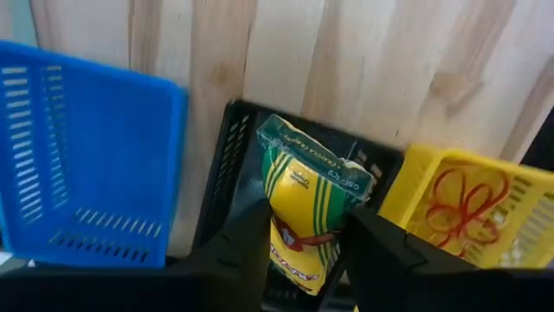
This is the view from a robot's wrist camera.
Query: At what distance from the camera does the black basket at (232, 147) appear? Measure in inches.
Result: ~7.5 in
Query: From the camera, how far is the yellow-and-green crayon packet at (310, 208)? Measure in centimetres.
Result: ~8.4 cm
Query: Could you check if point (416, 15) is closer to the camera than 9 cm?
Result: no
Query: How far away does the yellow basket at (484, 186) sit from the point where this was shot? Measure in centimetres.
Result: ~22.2 cm
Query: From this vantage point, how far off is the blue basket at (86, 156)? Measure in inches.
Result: ~8.9 in
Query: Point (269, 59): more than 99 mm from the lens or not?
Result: yes
